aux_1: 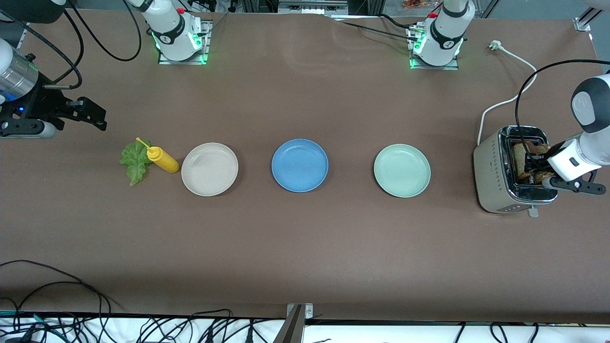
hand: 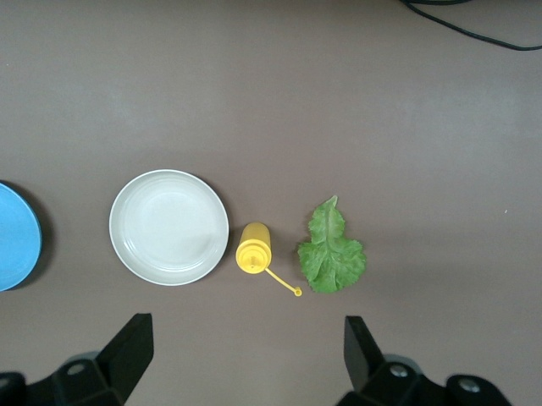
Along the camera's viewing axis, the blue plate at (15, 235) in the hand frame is 55.0cm out.
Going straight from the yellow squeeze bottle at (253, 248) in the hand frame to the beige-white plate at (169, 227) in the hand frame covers 20.2cm.
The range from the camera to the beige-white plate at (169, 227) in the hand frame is 56.3cm.
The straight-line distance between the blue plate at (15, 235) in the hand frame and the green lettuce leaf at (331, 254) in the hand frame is 54.0cm.
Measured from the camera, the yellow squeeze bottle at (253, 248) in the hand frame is 43.1cm away.
